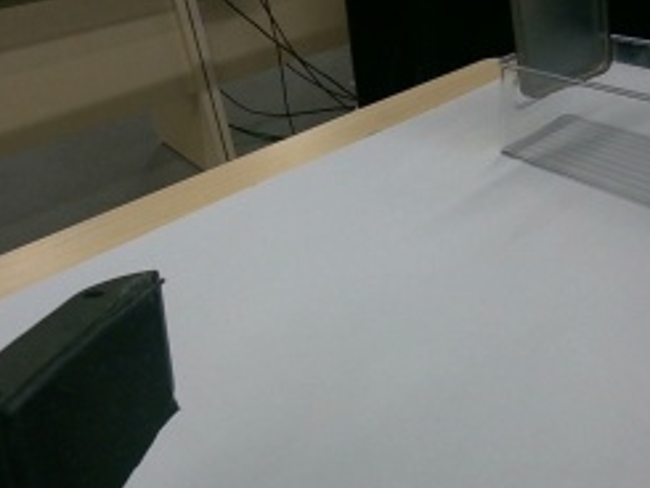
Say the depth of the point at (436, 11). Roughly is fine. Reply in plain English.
Depth: 1.4 m.
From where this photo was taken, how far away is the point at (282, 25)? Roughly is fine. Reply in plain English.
Maybe 1.7 m.
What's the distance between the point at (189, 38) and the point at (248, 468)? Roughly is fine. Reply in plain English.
Best guess: 1.6 m.
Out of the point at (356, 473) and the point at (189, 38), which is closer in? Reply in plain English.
The point at (356, 473) is in front.
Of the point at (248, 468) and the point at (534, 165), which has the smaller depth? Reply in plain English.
The point at (248, 468) is nearer.
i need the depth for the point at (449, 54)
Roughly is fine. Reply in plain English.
Roughly 1.5 m.
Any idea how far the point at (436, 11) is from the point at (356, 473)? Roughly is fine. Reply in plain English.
Roughly 1.4 m in a straight line.
